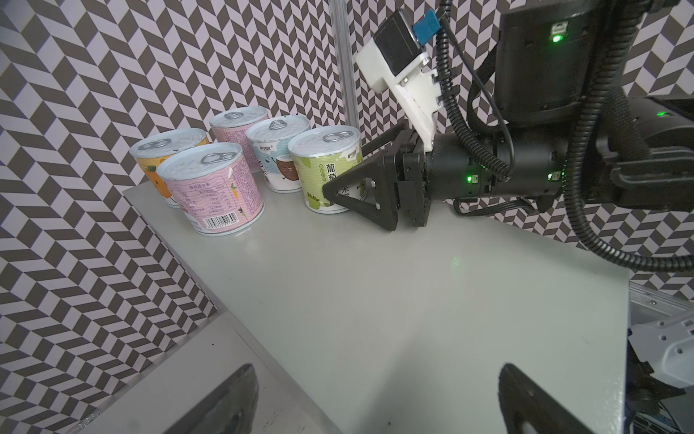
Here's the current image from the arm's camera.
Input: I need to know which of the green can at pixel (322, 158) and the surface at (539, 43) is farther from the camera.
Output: the green can at pixel (322, 158)
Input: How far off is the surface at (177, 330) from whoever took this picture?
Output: 56.2 centimeters
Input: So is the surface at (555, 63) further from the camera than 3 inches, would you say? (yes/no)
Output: yes
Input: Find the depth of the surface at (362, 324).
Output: 16.9 centimeters
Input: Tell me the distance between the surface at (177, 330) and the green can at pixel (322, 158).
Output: 59.6 centimeters
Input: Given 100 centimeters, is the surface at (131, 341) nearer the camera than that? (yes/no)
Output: yes
